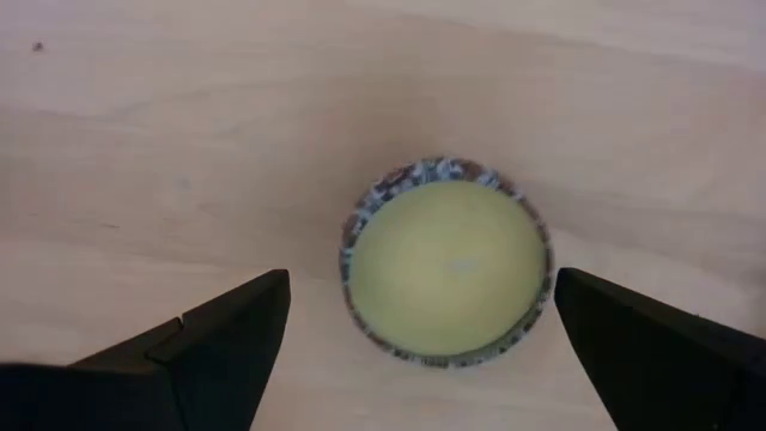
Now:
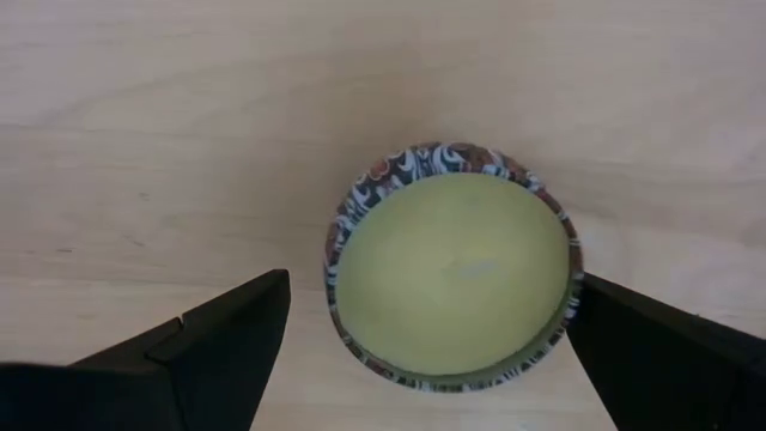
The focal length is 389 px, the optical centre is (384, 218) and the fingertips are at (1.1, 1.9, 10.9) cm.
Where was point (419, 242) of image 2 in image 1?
[420, 234]
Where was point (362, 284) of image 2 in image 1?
[371, 267]
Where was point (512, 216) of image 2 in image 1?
[498, 221]
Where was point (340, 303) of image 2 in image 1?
[352, 280]
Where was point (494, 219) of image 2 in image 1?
[484, 222]
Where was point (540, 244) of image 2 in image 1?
[519, 247]
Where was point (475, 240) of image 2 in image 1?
[467, 236]
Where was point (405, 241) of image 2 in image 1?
[409, 232]
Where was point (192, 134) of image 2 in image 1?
[232, 137]
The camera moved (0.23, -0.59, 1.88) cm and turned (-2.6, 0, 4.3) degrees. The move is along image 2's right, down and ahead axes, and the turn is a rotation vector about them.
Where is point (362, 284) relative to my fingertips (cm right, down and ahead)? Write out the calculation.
In image 1: (371, 267)
Lens distortion: small
Corrected for the turn = (371, 267) rotated by (2.6, 0, -4.3) degrees = (374, 250)
Parallax in y = 250 - 284 = -34 px
Pixels from centre = 250 - 218 = 32 px
Depth = (focal length * move down - pixels from centre * move ahead) / parallax = (389 * (-0.59) - 32 * 1.88) / (-34) = (-229.51 - 60.16) / (-34) = -289.67 / (-34) = 8.5 cm
Right of the camera = (x - centre x) * depth / focal length = (362 - 384) * 8.5 / 389 = -0.5 cm
Down from the camera = (y - centre y) * depth / focal length = (284 - 218) * 8.5 / 389 = 1.4 cm
From the fingertips = (right, down, depth) - fingertips = (-0.5, 1.4, 8.5) - (1.1, 1.9, 10.9) = (-1.6, -0.5, -2.4) cm
Would closing now pinch that exact spot? maybe
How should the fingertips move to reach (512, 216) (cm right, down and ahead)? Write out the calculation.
In image 1: (498, 221)
Lens distortion: small
Corrected for the turn = (498, 221) rotated by (2.6, 0, -4.3) degrees = (497, 195)
Parallax in y = 195 - 216 = -21 px
Pixels from centre = 195 - 218 = -23 px
Depth = (focal length * move down - pixels from centre * move ahead) / parallax = (389 * (-0.59) - (-23) * 1.88) / (-21) = (-229.51 - (-43.24)) / (-21) = -186.27 / (-21) = 8.9 cm
Right of the camera = (x - centre x) * depth / focal length = (512 - 384) * 8.9 / 389 = 2.9 cm
Down from the camera = (y - centre y) * depth / focal length = (216 - 218) * 8.9 / 389 = 0.0 cm
From the fingertips = (right, down, depth) - fingertips = (2.9, 0.0, 8.9) - (1.1, 1.9, 10.9) = (1.8, -1.9, -2.0) cm
Would closing now pinch that exact spot? no
